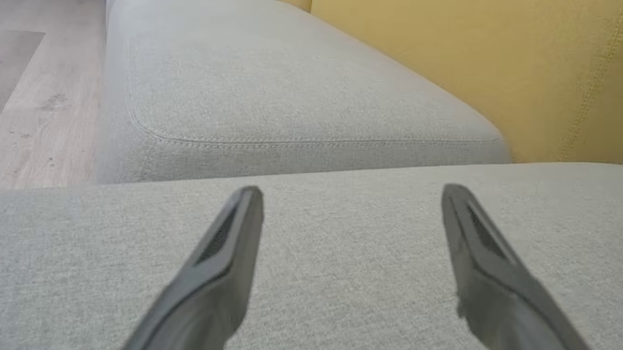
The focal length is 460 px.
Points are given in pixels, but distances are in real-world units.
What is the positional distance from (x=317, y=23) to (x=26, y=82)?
93.0cm

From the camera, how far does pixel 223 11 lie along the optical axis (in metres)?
1.007

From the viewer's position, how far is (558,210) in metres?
0.359

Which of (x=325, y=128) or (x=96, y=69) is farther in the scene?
(x=96, y=69)

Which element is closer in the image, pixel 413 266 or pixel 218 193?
pixel 413 266

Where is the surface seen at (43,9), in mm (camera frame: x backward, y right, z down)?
(-2332, -1331, -826)

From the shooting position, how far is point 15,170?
99.5 cm

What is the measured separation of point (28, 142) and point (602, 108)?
1.183 meters

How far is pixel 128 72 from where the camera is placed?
65.4 centimetres

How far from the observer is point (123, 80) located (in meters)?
0.645

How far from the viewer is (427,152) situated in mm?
596

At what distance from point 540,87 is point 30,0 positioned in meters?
2.692

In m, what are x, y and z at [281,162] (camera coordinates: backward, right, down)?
(-0.520, -0.033, -0.015)

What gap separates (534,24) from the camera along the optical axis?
68.7 cm

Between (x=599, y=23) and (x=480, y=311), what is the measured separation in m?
0.680

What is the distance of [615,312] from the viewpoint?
243mm

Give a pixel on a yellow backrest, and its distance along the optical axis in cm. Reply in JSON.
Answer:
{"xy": [518, 21], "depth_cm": 71.5}

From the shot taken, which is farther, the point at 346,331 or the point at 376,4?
the point at 376,4
